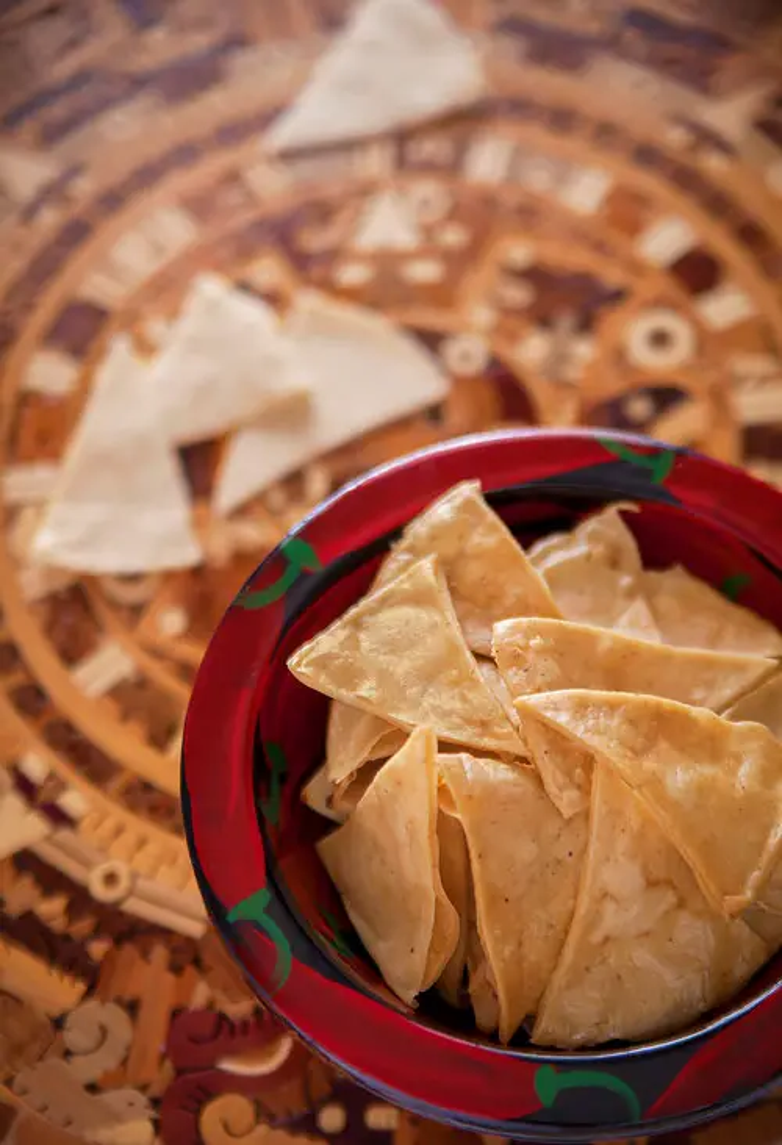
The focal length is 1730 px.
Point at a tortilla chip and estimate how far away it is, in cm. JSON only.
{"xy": [516, 876], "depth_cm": 39.6}
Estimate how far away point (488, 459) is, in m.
0.448
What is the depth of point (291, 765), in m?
0.435
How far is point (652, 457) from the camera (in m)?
0.445
